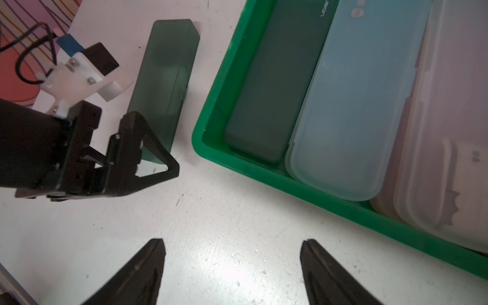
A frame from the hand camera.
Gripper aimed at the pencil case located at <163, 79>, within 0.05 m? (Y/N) N
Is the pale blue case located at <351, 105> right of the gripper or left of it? right
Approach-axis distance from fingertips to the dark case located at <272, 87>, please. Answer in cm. 13.9 cm
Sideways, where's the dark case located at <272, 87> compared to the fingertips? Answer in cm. 3.7 cm to the right
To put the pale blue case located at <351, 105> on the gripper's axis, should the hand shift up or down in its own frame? up
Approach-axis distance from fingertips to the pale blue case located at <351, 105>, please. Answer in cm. 10.8 cm
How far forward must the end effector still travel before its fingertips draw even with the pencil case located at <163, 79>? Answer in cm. 19.7 cm
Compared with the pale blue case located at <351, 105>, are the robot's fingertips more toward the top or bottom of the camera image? bottom
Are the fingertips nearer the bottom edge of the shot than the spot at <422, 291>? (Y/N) N
